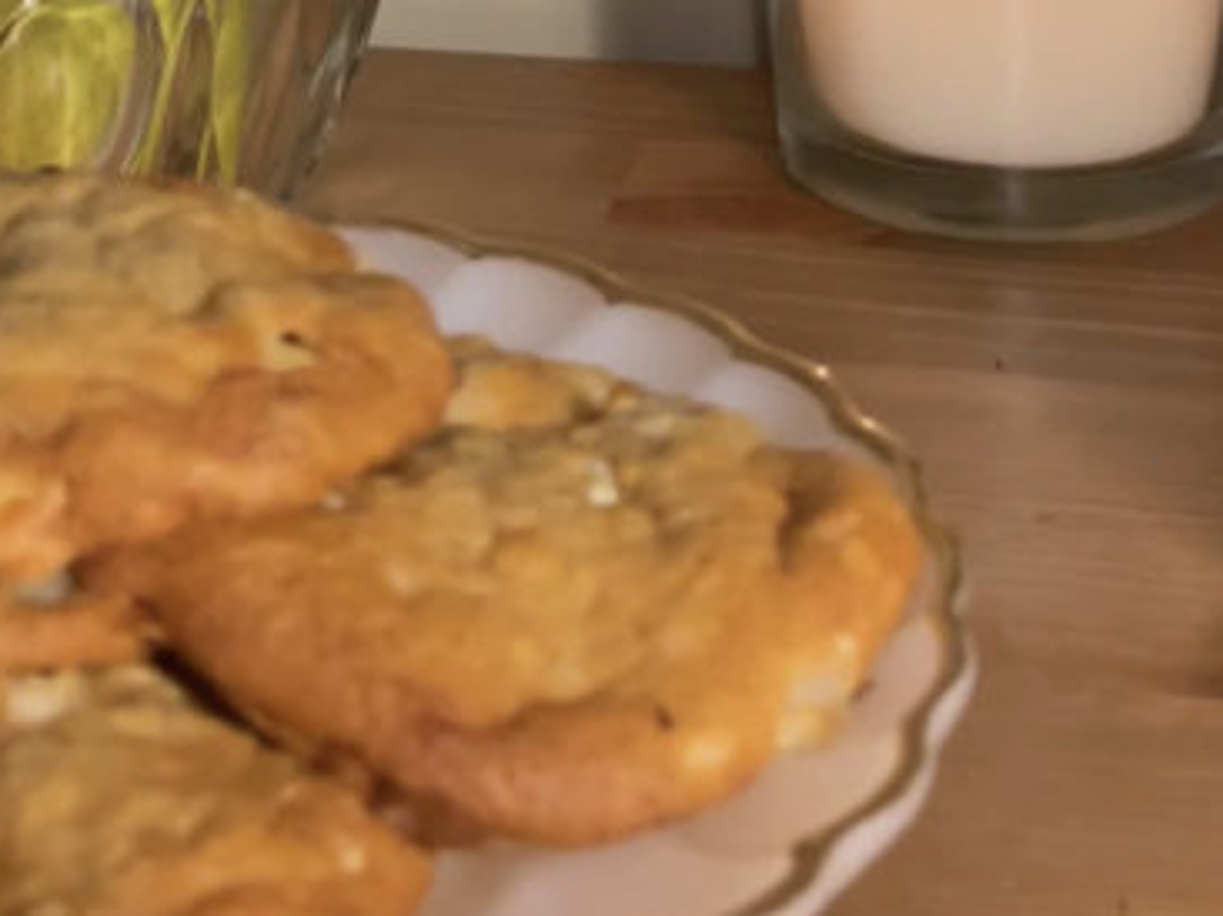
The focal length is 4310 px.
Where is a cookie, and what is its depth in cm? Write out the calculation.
Pixel: (553, 606)
Endpoints: (98, 580), (913, 573)
Apparent size = sqrt((913 - 98)^2 + (580 - 573)^2) = 815 px
Actual size ≈ 10.4 cm
Depth = focal length * actual size / apparent size = 4310 * 10.4 / 815 = 55.0 cm
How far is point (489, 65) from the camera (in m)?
0.859
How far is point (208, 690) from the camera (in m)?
0.550
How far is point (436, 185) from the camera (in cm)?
80.8
